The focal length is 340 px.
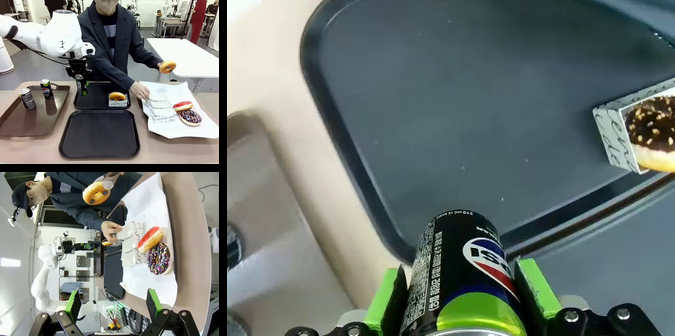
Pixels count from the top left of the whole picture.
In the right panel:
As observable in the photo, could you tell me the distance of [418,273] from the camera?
0.446 ft

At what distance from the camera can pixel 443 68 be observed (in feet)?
0.902

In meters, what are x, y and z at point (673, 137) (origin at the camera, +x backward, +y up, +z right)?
(-0.196, 0.022, 0.149)

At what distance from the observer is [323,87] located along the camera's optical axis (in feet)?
0.913

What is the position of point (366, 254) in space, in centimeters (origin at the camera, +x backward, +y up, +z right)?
(-30.2, -7.9, -7.8)

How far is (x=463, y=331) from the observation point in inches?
3.66

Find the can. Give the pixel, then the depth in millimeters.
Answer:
(458,270), 124 millimeters

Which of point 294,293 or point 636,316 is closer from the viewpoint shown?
point 636,316

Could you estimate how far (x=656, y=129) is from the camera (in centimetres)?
20.8

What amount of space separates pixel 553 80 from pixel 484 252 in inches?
7.47

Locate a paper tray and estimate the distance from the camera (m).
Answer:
(621, 141), 0.245 m

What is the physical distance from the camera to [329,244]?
0.987 ft

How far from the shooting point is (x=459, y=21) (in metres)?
0.269

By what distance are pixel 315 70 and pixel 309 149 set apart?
70mm

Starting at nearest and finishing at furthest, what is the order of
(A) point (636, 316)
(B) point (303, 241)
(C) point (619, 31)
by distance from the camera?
(A) point (636, 316), (C) point (619, 31), (B) point (303, 241)

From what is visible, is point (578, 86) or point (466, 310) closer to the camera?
point (466, 310)

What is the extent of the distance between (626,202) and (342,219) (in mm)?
264

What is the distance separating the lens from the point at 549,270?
0.989ft

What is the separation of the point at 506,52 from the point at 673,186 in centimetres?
20.8
